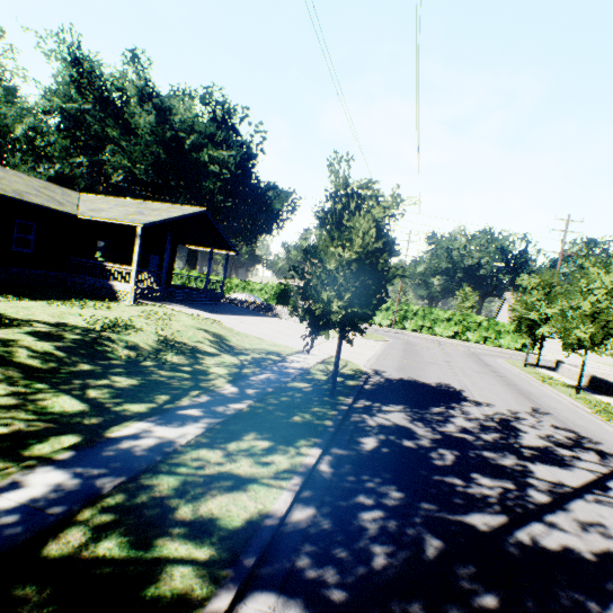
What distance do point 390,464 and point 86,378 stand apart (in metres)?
7.13

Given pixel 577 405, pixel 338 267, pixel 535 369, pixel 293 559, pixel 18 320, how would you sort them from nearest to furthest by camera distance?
pixel 293 559 → pixel 338 267 → pixel 18 320 → pixel 577 405 → pixel 535 369

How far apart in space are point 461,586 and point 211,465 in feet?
11.9

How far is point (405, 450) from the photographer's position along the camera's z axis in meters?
7.53

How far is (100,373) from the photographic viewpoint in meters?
9.03

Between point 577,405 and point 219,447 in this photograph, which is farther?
point 577,405

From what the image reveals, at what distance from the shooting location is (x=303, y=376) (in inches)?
477

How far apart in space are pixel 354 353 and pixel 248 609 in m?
16.5

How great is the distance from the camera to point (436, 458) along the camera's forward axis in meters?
7.36

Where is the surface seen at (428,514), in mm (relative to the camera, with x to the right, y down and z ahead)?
(1838, 3122, 5250)

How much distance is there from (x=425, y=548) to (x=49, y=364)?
8892mm

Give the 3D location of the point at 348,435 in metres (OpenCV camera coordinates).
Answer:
(0.95, 2.88, 7.88)

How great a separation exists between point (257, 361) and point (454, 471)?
859 cm

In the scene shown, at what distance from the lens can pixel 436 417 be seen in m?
10.2

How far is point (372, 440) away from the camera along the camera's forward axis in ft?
25.7

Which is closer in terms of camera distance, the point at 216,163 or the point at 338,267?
the point at 338,267

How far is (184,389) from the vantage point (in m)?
9.22

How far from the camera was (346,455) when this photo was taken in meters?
6.84

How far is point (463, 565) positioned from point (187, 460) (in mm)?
4057

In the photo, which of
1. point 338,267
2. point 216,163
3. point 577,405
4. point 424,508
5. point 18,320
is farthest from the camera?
point 216,163

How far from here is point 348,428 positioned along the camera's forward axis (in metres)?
8.29

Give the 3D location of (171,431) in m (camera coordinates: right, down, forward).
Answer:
(-2.42, 2.26, 6.51)
